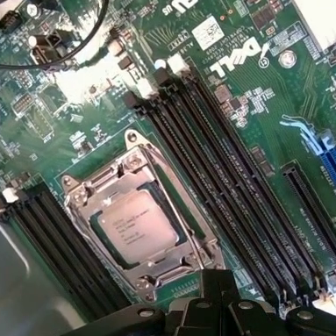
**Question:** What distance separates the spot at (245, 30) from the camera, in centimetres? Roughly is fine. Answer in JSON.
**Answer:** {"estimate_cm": 17}

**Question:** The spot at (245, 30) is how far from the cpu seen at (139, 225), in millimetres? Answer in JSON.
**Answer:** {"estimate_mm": 124}

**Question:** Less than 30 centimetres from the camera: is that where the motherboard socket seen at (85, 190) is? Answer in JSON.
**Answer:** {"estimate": true}

